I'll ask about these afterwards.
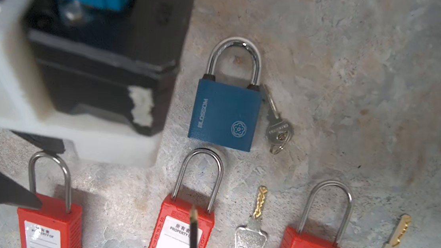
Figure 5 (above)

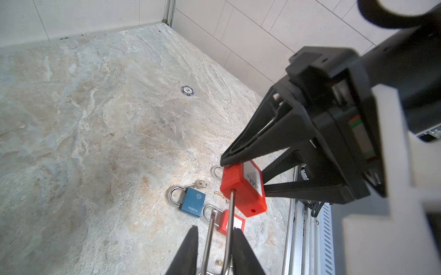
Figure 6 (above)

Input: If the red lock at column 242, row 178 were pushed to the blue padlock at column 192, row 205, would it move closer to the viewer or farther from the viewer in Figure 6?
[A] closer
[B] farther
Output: [B] farther
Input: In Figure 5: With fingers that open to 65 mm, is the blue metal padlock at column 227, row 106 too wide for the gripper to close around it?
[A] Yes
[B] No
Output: [B] No
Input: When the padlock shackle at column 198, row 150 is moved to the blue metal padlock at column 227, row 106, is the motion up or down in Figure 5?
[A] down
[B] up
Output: [B] up
